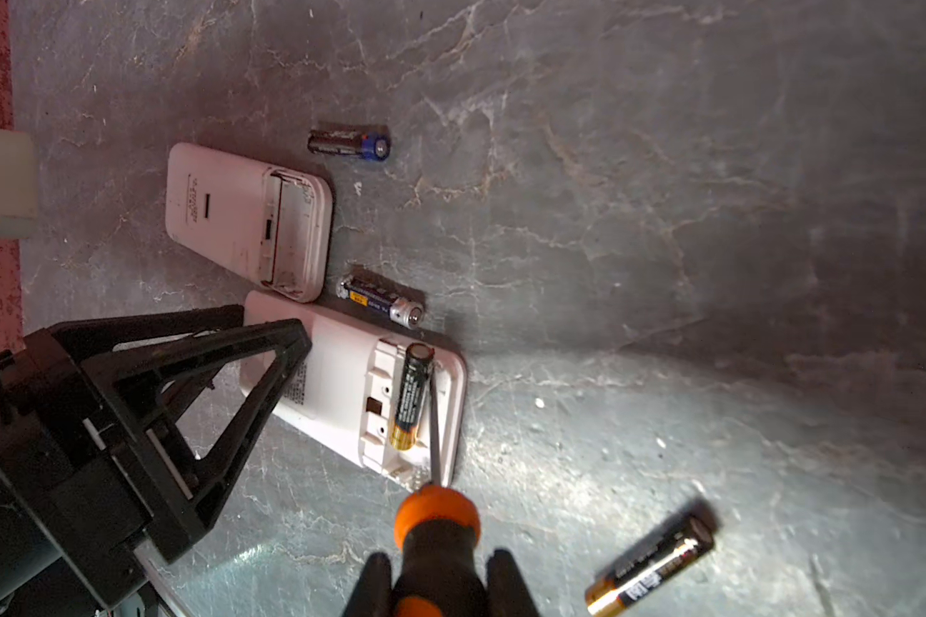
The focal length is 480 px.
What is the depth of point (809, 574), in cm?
12.1
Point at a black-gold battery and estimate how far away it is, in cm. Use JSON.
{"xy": [670, 553], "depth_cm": 13.2}
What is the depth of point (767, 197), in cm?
12.0
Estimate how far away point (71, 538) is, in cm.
14.0
